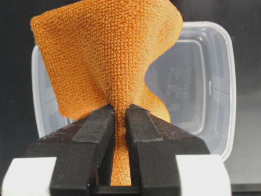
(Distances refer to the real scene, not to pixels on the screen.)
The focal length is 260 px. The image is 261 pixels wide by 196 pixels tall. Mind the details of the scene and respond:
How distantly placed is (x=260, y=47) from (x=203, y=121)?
115 millimetres

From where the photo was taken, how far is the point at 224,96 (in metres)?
0.28

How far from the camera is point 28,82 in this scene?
12.99 inches

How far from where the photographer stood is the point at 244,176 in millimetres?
349

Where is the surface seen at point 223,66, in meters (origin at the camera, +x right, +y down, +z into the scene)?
(0.104, -0.032, 0.276)

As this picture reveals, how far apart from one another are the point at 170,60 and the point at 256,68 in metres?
0.11

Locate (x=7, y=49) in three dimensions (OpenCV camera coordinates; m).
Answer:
(-0.148, -0.059, 0.324)

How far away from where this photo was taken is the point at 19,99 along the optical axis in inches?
13.18

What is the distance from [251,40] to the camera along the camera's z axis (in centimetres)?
31.8

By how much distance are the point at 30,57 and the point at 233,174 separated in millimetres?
308

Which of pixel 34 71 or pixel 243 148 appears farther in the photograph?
pixel 243 148

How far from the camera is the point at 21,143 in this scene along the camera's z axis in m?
0.34

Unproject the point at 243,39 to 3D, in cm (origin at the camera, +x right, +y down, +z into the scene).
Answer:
(14.5, -6.9, 31.8)

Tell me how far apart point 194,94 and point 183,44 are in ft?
0.20

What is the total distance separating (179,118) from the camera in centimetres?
32.9

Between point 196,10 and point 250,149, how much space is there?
193 millimetres

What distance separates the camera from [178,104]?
326 mm

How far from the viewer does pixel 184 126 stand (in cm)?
33.1

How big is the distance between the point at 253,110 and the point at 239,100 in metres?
0.02
